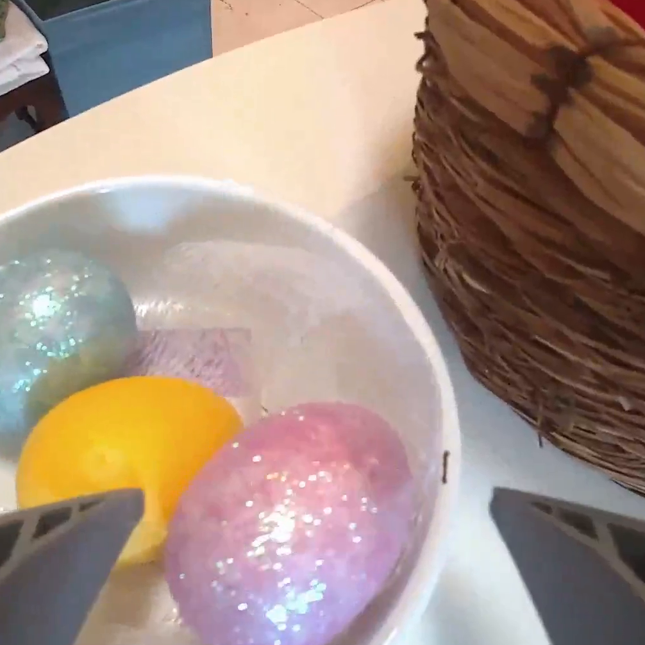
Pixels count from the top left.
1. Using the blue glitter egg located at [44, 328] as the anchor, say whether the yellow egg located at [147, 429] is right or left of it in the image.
Right
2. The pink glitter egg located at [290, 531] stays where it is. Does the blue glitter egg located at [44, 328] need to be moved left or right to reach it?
Right
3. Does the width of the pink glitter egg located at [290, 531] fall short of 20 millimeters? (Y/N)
N
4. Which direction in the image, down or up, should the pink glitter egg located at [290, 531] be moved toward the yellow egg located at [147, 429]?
Up
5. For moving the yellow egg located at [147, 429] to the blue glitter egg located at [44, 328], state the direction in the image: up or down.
Up
